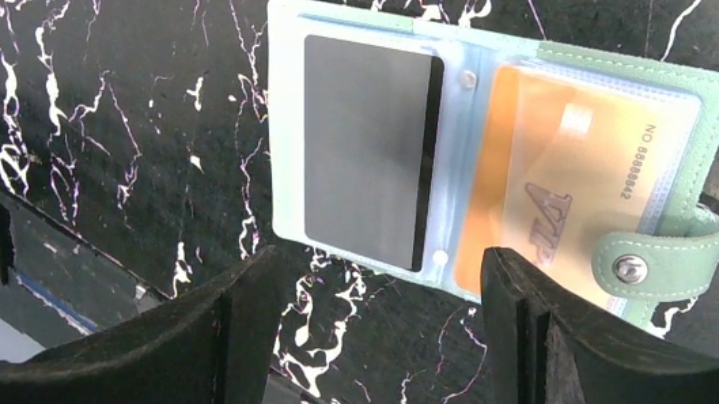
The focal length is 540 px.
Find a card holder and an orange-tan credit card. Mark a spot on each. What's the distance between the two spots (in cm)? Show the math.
Card holder: at (432, 143), depth ≈ 18.9 cm
Orange-tan credit card: at (571, 162), depth ≈ 17.1 cm
Difference in the image plane ≈ 4.4 cm
Depth difference = 18.9 - 17.1 = 1.8 cm
Straight-line distance = √(difference in the image plane² + depth difference²) = √(4.4² + 1.8²) = 4.8 cm
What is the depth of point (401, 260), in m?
0.213
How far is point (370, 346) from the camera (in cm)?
25.2
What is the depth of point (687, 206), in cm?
16.5
